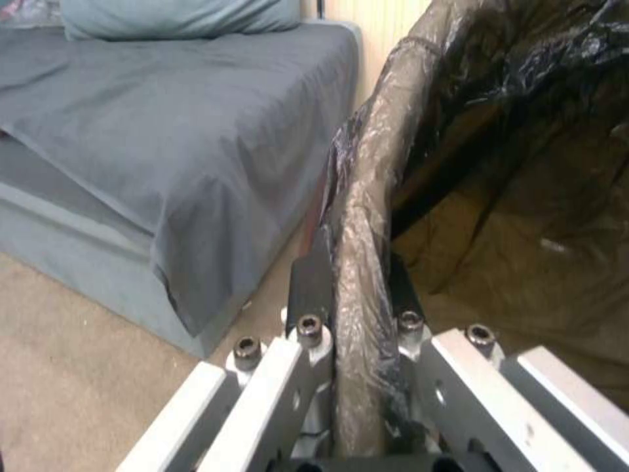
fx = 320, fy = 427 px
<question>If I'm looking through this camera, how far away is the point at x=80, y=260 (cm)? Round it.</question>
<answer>The point at x=80, y=260 sits about 58 centimeters away.</answer>
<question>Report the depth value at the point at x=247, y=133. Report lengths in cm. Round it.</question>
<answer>It's roughly 48 centimeters from the lens.</answer>
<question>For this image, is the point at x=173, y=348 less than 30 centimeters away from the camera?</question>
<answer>No.</answer>
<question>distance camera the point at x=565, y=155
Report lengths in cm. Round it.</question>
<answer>The point at x=565, y=155 sits about 18 centimeters away.</answer>
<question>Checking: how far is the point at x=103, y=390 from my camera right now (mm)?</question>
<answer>The depth is 532 millimeters.</answer>
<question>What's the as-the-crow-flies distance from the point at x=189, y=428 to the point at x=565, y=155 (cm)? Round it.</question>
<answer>They're about 21 centimeters apart.</answer>
